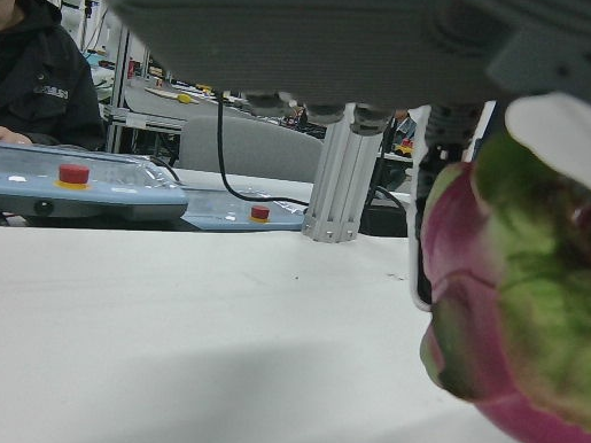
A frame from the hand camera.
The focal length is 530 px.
Tell me the depth offset from point (x=567, y=24) to point (x=275, y=363). Report lengths in centimetres. ~26.6 cm
From this vantage point, how far off is the fruit near (x=547, y=340)? Report lengths in centimetres. ~11.4 cm
Compare point (x=150, y=313) with point (x=482, y=108): which one is closer to the camera? point (x=482, y=108)
How far into the scene is point (x=500, y=239), counting from the camera? Report lengths in centimetres. ~12.5 cm
Depth of point (x=86, y=72) minus depth of point (x=55, y=168)? Report lengths in centimetres. ~67.2 cm
